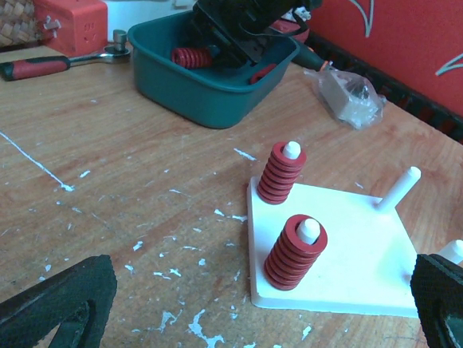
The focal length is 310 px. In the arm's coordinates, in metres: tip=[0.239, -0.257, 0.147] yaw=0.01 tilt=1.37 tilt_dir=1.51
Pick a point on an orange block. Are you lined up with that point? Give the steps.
Orange block: pixel (73, 16)
Where the gripper would land if lowered straight down: below the picture
Error right in the picture: about -0.208 m
Error up in the picture: about 0.323 m
Picture right, in the arm's axes = (cos(yaw), sin(yaw)) = (cos(0.01), sin(0.01)) = (1.000, 0.010)
Picture up, in the arm's axes = (-sin(yaw), cos(yaw)) = (-0.010, 1.000)
Move = error right * picture right + error up * picture up = -0.208 * (1.000, 0.010) + 0.323 * (-0.010, 1.000) = (-0.211, 0.321) m
New position = tip + move = (0.239, -0.257) + (-0.211, 0.321) = (0.028, 0.064) m
Distance to move = sqrt((-0.211)^2 + 0.321^2) = 0.384 m
Lined up (within 0.02 m)? 0.384 >= 0.02, so no
